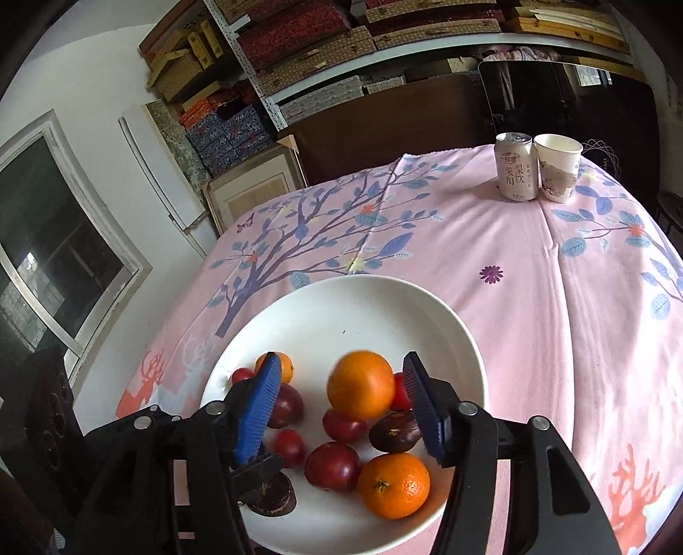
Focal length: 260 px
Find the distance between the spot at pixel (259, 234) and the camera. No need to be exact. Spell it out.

five hundred forty-nine millimetres

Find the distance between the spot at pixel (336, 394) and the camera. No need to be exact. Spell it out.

one hundred sixty-one millimetres

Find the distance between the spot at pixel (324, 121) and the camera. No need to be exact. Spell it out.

nine hundred ninety-three millimetres

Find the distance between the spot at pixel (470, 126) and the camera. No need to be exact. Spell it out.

eight hundred fifteen millimetres

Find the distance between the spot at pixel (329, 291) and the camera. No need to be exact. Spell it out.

two hundred seventy-six millimetres

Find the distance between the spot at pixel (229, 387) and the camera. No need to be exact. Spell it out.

two hundred forty-nine millimetres

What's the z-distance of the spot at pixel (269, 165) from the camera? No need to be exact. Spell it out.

one thousand one hundred thirty-nine millimetres

